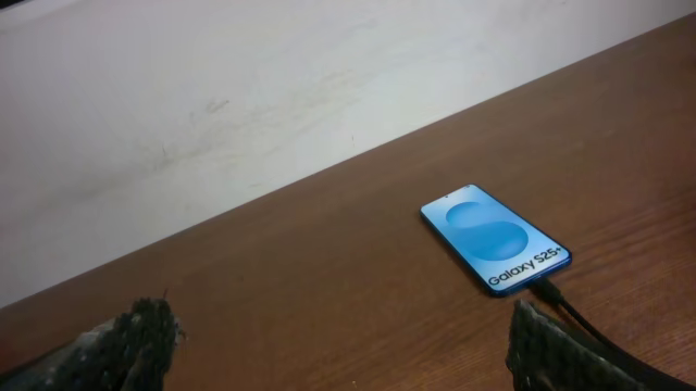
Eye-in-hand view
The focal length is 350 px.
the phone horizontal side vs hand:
Right.
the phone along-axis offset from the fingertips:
18.9cm.
